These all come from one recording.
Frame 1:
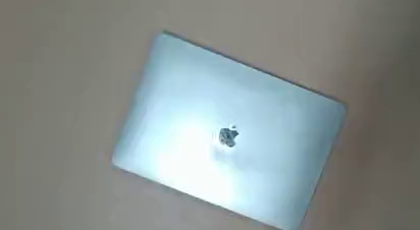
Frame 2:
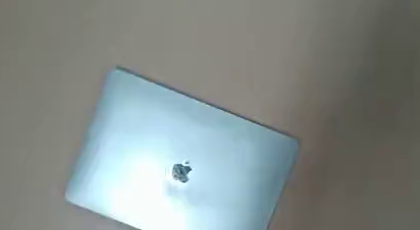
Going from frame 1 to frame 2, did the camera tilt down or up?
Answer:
Up
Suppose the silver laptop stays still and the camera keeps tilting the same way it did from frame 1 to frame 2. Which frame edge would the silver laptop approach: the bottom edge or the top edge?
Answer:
The bottom edge
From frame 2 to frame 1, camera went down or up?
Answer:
Down
